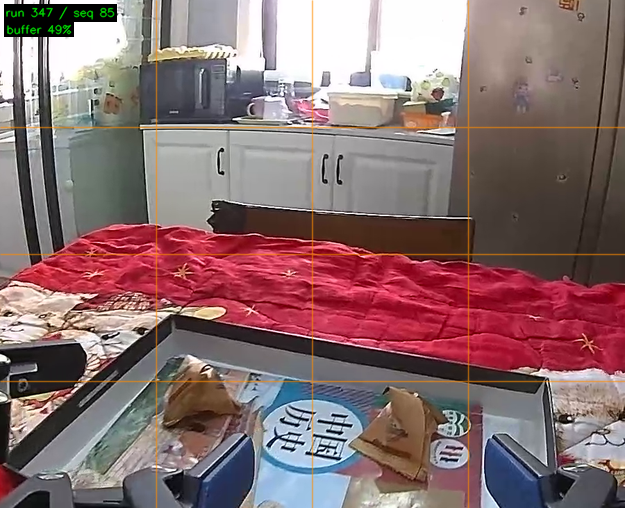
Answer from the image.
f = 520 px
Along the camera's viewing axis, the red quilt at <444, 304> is 0.55m out.
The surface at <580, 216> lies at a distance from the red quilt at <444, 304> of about 0.99m.
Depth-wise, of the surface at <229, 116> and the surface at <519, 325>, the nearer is the surface at <519, 325>.
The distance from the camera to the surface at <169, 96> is 2.14m.
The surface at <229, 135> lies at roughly 2.05m from the camera.
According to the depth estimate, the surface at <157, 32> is 2.33m from the camera.
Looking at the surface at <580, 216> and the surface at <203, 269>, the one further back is the surface at <580, 216>.
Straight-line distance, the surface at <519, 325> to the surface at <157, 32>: 2.39m.
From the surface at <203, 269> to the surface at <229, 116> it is 1.59m.
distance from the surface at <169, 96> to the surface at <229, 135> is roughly 0.37m
